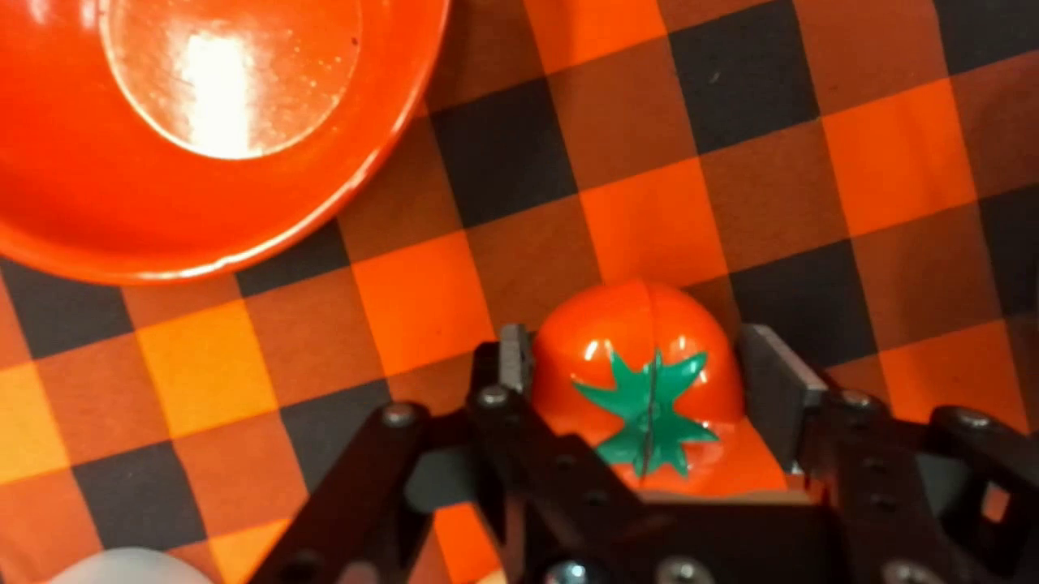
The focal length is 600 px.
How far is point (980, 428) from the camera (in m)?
0.11
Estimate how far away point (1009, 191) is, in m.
0.19
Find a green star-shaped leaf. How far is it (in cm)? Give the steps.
Pixel: (640, 402)
Opposite edges: (644, 471), (646, 363)
Size in the image = sqrt((646 - 644)^2 + (471 - 363)^2) = 108 px
True size: about 2.6 cm
Depth = focal length * true size / size in the image = 600 * 2.6 / 108 = 14.4 cm
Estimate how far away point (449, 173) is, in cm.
19.9
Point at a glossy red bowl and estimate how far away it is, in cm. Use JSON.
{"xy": [207, 114], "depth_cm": 20.0}
